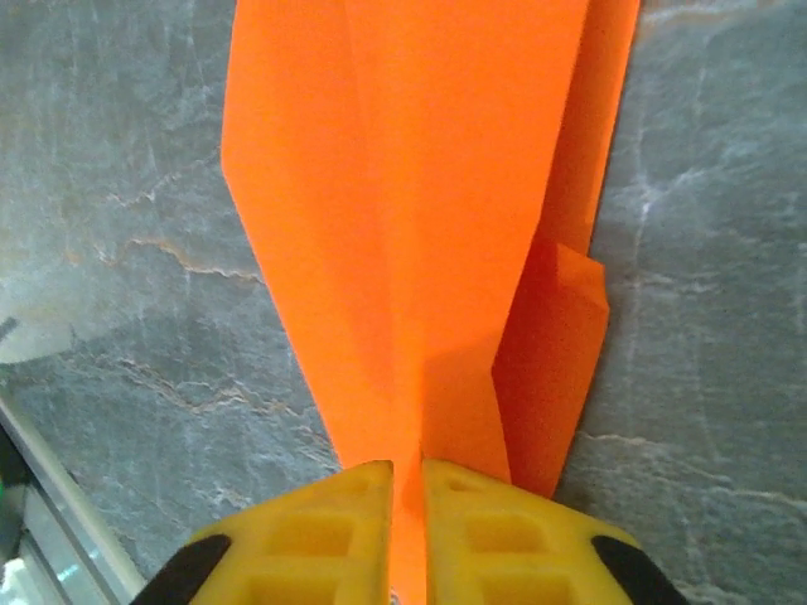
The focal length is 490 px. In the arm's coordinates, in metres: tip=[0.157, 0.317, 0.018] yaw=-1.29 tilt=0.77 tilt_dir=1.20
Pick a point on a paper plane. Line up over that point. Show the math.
Paper plane: pixel (416, 189)
Going straight down, the gripper lands at: (424, 476)
Offset right in the picture ≈ 0.001 m
Offset up in the picture ≈ 0.056 m
Picture right, in the arm's axes = (cos(yaw), sin(yaw)) = (cos(-1.29), sin(-1.29)) = (0.277, -0.961)
Picture up, in the arm's axes = (-sin(yaw), cos(yaw)) = (0.961, 0.277)
Move = offset right * picture right + offset up * picture up = 0.001 * (0.277, -0.961) + 0.056 * (0.961, 0.277) = (0.054, 0.015) m
Goal = tip + move = (0.157, 0.317) + (0.054, 0.015) = (0.211, 0.332) m
Length of the move = sqrt(0.054^2 + 0.015^2) = 0.056 m
Lined up already (within 0.02 m)? 0.056 >= 0.02, so no
